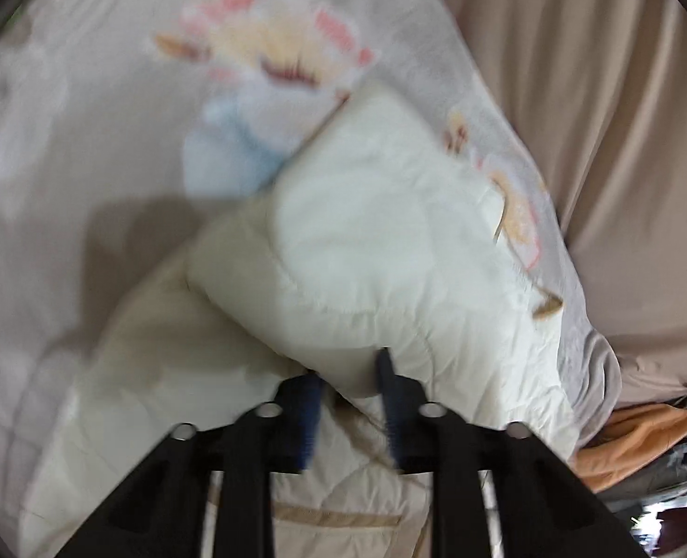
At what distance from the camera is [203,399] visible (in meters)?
0.102

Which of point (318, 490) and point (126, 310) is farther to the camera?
point (318, 490)

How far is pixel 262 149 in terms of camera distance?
162 millimetres

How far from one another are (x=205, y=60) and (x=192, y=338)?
188 mm

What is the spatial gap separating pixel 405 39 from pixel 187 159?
0.307 m

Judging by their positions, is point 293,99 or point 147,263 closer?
point 147,263

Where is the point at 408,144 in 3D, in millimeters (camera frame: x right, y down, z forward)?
(44, -93, 178)

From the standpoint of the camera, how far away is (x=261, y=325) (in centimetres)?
10.7

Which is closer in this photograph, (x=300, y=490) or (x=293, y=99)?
(x=300, y=490)

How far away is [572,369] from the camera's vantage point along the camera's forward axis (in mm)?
442

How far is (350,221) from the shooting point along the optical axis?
0.134 m

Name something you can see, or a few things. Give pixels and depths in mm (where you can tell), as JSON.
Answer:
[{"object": "floral bedsheet", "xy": [94, 132]}, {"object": "beige curtain", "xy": [631, 141]}, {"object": "cream quilted jacket", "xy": [364, 239], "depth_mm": 134}, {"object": "orange cloth", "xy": [631, 445]}]

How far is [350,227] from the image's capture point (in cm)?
13.2

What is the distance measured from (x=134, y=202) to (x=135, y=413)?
98 millimetres

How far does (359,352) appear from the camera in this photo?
11.8 cm

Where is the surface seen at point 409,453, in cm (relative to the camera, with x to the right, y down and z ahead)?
(1.8, 4.7, 6.5)

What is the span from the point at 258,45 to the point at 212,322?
0.711ft

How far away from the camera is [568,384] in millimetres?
435
